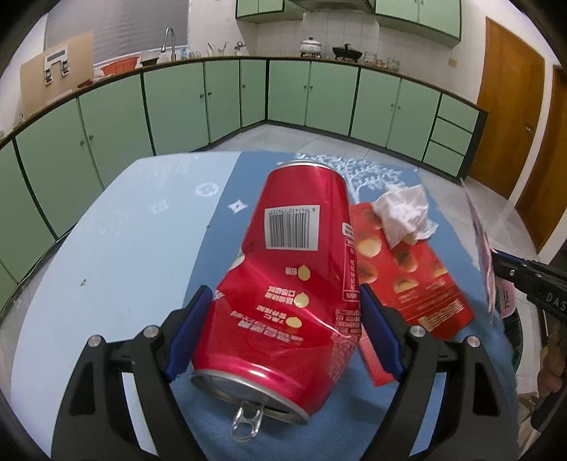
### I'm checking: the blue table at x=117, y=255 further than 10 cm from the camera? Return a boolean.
True

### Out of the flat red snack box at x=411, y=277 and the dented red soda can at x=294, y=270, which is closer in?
The dented red soda can

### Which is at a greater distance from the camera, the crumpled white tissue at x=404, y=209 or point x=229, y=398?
The crumpled white tissue at x=404, y=209

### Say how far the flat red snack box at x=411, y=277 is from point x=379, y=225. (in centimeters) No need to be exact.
7 cm

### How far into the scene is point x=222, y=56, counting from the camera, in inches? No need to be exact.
50 in

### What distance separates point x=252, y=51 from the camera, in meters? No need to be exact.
2.05 m

